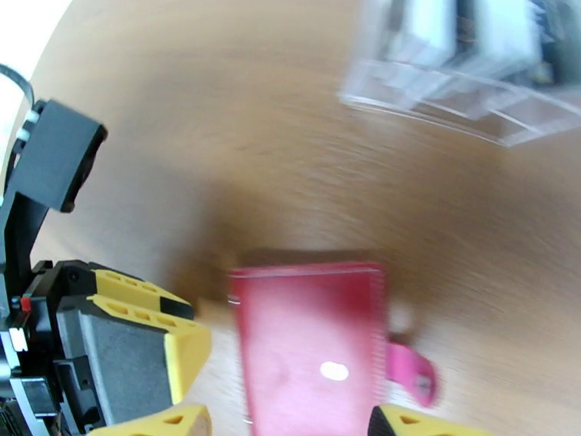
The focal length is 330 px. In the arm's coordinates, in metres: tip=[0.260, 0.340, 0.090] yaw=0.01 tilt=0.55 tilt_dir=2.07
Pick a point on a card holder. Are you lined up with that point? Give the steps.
Card holder: at (311, 357)
Where the gripper would land: (346, 346)
Offset right in the image ~ -0.019 m
Offset up in the image ~ -0.008 m
Image right, in the arm's axes = (cos(yaw), sin(yaw)) = (cos(0.01), sin(0.01)) = (1.000, 0.010)
Image up, in the arm's axes = (-sin(yaw), cos(yaw)) = (-0.010, 1.000)
Move = offset right * image right + offset up * image up = -0.019 * (1.000, 0.010) + (-0.008) * (-0.010, 1.000) = (-0.019, -0.008) m
New position = tip + move = (0.260, 0.340) + (-0.019, -0.008) = (0.241, 0.332) m
Distance to move = sqrt((-0.019)**2 + (-0.008)**2) = 0.021 m
Lined up (within 0.02 m)? 0.021 >= 0.02, so no
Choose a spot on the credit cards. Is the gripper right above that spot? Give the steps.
Credit cards: at (506, 30)
Where the gripper would land: (346, 346)
Offset right in the image ~ 0.074 m
Offset up in the image ~ 0.129 m
Image right, in the arm's axes = (cos(yaw), sin(yaw)) = (cos(0.01), sin(0.01)) = (1.000, 0.010)
Image up, in the arm's axes = (-sin(yaw), cos(yaw)) = (-0.010, 1.000)
Move = offset right * image right + offset up * image up = 0.074 * (1.000, 0.010) + 0.129 * (-0.010, 1.000) = (0.073, 0.130) m
New position = tip + move = (0.260, 0.340) + (0.073, 0.130) = (0.333, 0.470) m
Distance to move = sqrt(0.073**2 + 0.130**2) = 0.149 m
Lined up (within 0.02 m)? 0.149 >= 0.02, so no
